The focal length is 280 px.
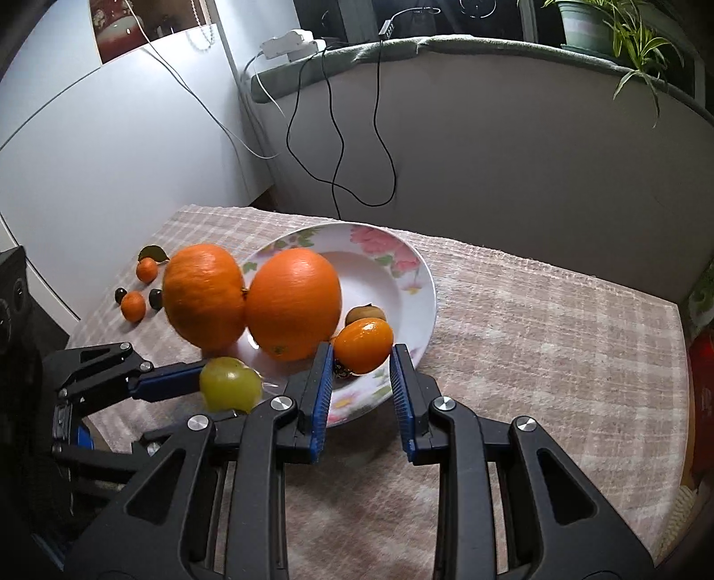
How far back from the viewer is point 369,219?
65.8cm

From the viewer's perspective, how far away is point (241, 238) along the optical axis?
0.328m

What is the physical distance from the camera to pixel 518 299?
19.0 cm

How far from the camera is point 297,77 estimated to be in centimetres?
43.9

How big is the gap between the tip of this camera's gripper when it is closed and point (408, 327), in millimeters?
51

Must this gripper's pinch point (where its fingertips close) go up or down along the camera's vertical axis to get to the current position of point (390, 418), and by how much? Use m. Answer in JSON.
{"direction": "down", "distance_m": 0.048}

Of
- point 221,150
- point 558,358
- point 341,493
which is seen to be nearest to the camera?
point 341,493

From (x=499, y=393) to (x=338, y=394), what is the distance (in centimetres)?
10.1

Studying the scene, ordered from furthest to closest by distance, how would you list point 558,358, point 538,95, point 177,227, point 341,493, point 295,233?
point 177,227, point 538,95, point 295,233, point 558,358, point 341,493

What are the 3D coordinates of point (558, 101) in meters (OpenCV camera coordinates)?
(0.309, -0.277, 0.269)

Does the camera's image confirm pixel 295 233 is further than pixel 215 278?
Yes

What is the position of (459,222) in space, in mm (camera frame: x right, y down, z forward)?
(215, -124, 547)

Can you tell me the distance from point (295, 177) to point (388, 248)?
1.802 ft

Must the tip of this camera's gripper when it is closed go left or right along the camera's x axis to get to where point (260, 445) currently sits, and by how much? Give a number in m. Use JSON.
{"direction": "left", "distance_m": 0.026}

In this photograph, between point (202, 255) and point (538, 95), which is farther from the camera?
point (538, 95)

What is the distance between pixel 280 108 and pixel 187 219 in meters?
0.321

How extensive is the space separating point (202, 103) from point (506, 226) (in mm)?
724

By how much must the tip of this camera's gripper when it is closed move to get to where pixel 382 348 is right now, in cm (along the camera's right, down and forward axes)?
(0.9, -0.7, -1.1)

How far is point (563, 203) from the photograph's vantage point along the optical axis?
1.271 ft

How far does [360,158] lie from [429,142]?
15.2cm

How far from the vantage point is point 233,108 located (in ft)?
1.751

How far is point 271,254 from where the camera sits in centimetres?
24.2

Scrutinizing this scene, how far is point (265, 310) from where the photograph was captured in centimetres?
15.1

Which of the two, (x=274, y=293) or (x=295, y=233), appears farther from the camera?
(x=295, y=233)

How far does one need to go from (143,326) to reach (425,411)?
0.341 metres

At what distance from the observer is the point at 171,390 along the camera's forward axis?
116mm

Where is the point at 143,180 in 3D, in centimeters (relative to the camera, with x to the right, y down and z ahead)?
(-43.9, -20.6, 40.6)
